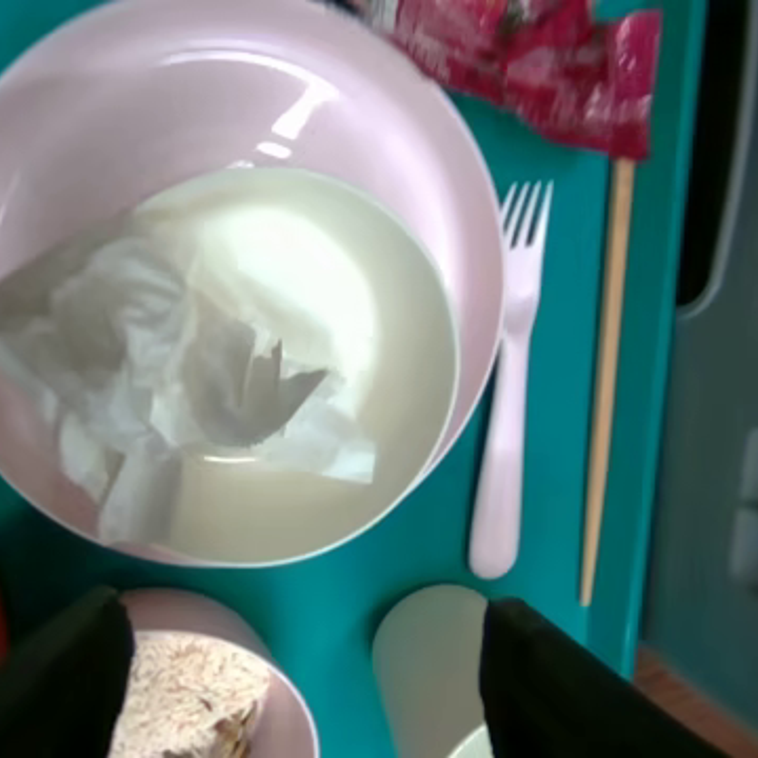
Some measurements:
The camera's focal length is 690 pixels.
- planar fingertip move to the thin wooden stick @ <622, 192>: Right 4.6 inches / up 0.9 inches
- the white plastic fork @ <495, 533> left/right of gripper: Right
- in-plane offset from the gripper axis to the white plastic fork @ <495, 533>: Right 3.0 inches / down 4.2 inches
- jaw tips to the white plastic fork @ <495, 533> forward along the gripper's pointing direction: 6.0 inches
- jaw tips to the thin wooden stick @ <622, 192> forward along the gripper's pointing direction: 7.4 inches
